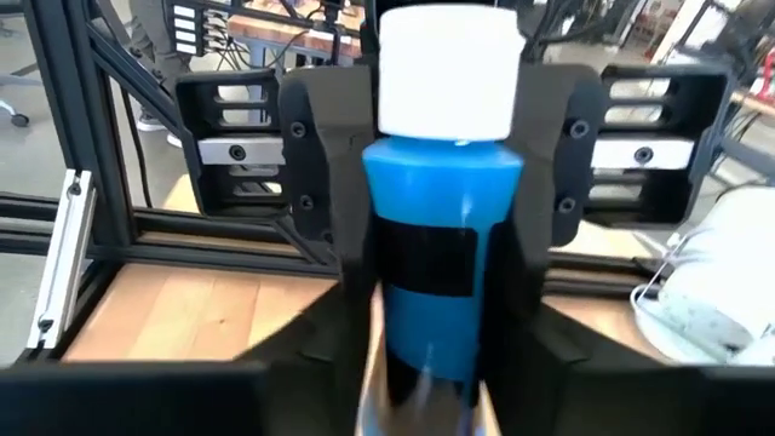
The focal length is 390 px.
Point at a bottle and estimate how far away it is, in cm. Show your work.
Location: (442, 171)
Opposite edges: (375, 219), (501, 221)
Size in the image = √((501 − 375)² + (221 − 219)²) = 126 px
Real size ≈ 2.5 cm
Depth = focal length × real size ÷ size in the image = 390 × 2.5 ÷ 126 = 7.7 cm
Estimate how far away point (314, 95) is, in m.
0.117
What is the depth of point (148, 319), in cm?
36.6
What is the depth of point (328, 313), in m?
0.075
